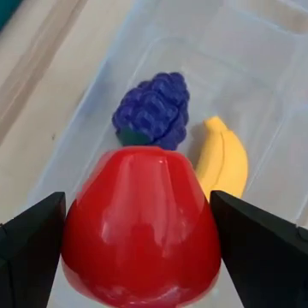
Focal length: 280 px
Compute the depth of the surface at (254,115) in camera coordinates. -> Maybe 228 millimeters.
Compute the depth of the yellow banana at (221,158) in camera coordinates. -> Maybe 188 millimeters.
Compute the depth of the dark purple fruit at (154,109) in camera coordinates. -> Maybe 169 millimeters.
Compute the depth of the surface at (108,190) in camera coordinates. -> Maybe 73 millimeters.
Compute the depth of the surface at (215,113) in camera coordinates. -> Maybe 224 millimeters.
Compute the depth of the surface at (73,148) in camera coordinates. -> Maybe 208 millimeters.
